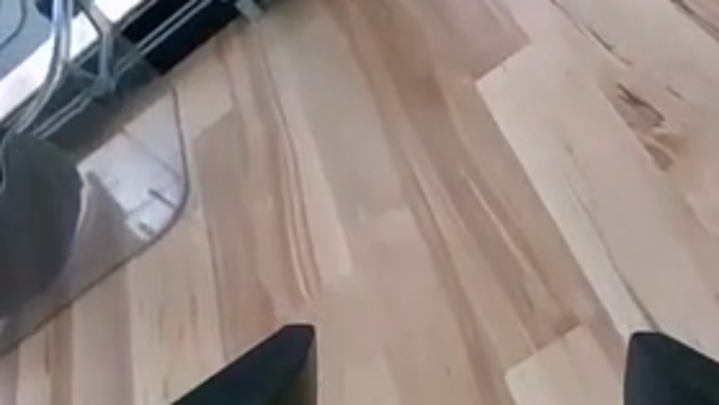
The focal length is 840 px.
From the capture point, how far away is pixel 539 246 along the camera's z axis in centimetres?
32.6

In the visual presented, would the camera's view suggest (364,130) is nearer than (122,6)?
Yes

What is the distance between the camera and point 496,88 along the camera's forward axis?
0.389 m

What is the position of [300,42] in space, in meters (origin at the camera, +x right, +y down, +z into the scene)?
(-0.035, -0.097, 0.515)

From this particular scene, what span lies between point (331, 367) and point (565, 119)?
0.478 ft

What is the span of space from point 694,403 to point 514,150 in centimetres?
28.6

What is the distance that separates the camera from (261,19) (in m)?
0.560

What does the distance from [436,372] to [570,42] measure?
0.163 meters

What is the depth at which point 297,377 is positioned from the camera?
0.091m

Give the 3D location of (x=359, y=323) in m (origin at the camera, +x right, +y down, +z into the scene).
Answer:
(0.001, 0.052, 0.361)

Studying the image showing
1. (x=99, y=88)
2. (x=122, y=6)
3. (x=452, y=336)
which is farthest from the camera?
(x=122, y=6)

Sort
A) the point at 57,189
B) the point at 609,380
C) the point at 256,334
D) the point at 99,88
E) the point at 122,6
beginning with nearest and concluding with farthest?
the point at 609,380, the point at 256,334, the point at 57,189, the point at 99,88, the point at 122,6

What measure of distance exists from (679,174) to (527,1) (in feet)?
0.466

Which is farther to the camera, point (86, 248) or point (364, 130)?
point (86, 248)

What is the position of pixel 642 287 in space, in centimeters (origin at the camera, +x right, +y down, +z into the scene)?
(10.1, 3.0, 28.9)

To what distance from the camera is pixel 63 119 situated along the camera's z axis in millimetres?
620

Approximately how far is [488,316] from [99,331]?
0.819 ft

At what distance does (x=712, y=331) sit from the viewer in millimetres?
265

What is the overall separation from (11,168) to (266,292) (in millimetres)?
171

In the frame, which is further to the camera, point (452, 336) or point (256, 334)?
point (256, 334)

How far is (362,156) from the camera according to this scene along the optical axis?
42.1 centimetres

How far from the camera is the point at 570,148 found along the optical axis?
1.127ft

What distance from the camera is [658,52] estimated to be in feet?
1.123
